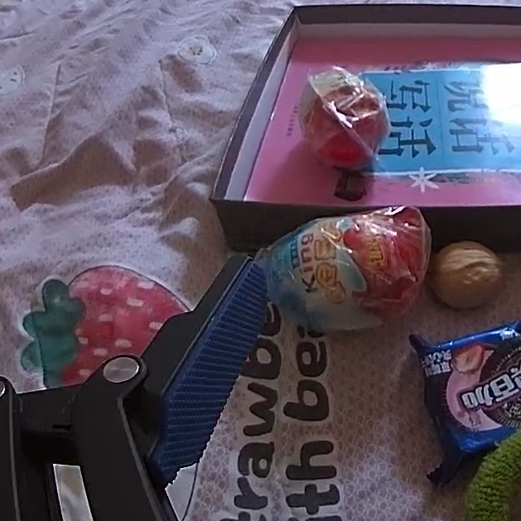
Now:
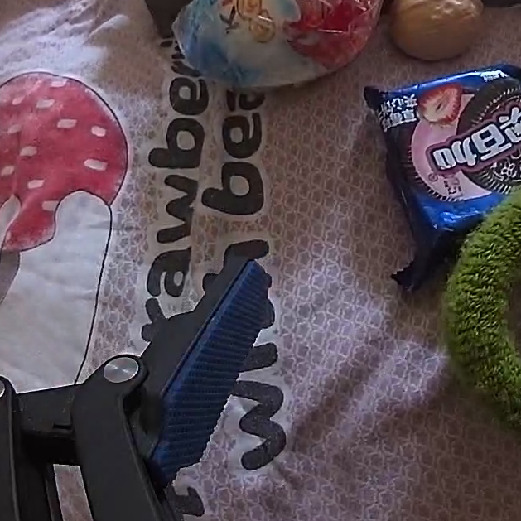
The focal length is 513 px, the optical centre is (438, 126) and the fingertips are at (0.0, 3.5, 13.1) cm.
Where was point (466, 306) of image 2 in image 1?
[480, 507]
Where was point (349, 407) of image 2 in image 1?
out of view
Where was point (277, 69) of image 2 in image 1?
[344, 319]
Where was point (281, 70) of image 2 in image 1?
[346, 320]
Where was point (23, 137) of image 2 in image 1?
[116, 328]
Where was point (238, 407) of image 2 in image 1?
out of view
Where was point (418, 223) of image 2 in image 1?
[448, 442]
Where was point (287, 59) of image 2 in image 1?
[353, 314]
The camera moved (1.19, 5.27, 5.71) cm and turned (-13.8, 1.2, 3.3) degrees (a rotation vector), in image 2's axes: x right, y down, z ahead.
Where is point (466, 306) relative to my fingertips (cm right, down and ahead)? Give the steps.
Same point in image 1: (480, 507)
Lens distortion: too large to triangulate
Depth ≈ 11.2 cm
Right of the camera ≈ 0.6 cm
Down from the camera ≈ 4.1 cm
Offset = (right, down, depth) - fingertips = (0.6, 4.1, 11.2) - (0.0, 3.5, 13.1) = (0.6, 0.6, -1.9) cm
If I closed now, would that point be between the fingertips? yes
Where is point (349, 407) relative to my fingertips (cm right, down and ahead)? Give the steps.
Same point in image 1: out of view, so can't triangulate
Depth ≈ 12.3 cm
Right of the camera ≈ -2.4 cm
Down from the camera ≈ 7.7 cm
Offset = (right, down, depth) - fingertips = (-2.4, 7.7, 12.3) - (0.0, 3.5, 13.1) = (-2.4, 4.2, -0.8) cm
If I closed now, would that point be between the fingertips? no
